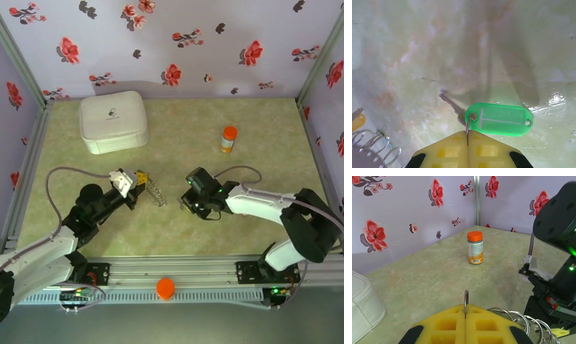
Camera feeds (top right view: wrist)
Question: Farther one, the green tag at (499, 119) or the metal key at (451, 103)?
[A] the metal key
[B] the green tag
Answer: [A] the metal key

Question: Distance, the metal key at (451, 103) to the spot at pixel (408, 23)?
[A] 0.08 m
[B] 0.16 m
Answer: [A] 0.08 m

Question: Is the spot at pixel (379, 147) less than 0.2 m out from the lens?
[A] No
[B] Yes
Answer: [A] No

Question: Of the spot at pixel (532, 112) and the spot at pixel (408, 23), which sits deeper in the scene?
[A] the spot at pixel (532, 112)
[B] the spot at pixel (408, 23)
Answer: [B] the spot at pixel (408, 23)

Question: Under 0.16 m from the camera, the spot at pixel (566, 41)?
[A] Yes
[B] No
Answer: [A] Yes

Question: Estimate depth: the spot at pixel (516, 117).
[A] 0.35 m
[B] 0.05 m
[C] 0.19 m
[D] 0.10 m
Answer: [D] 0.10 m

Question: Does the spot at pixel (389, 150) sit beyond the 0.13 m mark from the camera?
[A] Yes
[B] No
Answer: [A] Yes

